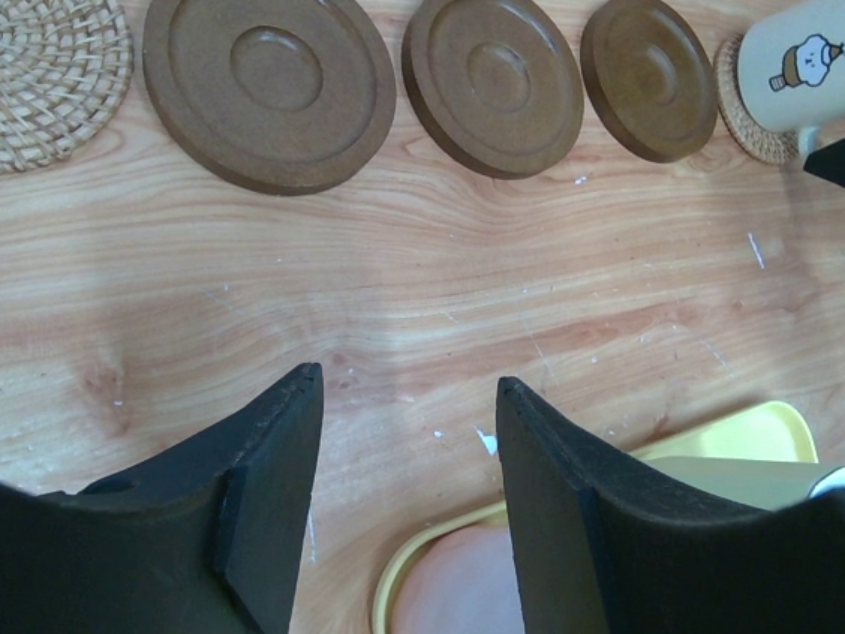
If this photo were printed as a transparency, would the yellow tray at (769, 432) appear on the right or left when viewed face-up? right
Could a small leftward step, from the camera's view, help line the gripper up with the woven rattan disc at (27, 36)? yes
If only the glossy grooved brown disc at (270, 77) can be moved, which way, right or left, should it go in the camera image to line up with the gripper? right
In the camera image, which way should you move to go from the woven rattan disc at (27, 36) toward the ringed brown disc at (646, 66), left or right? right
Suppose the ringed brown disc at (646, 66) is pushed on its right side, camera view. Does it slide toward the glossy grooved brown disc at (270, 77)? yes
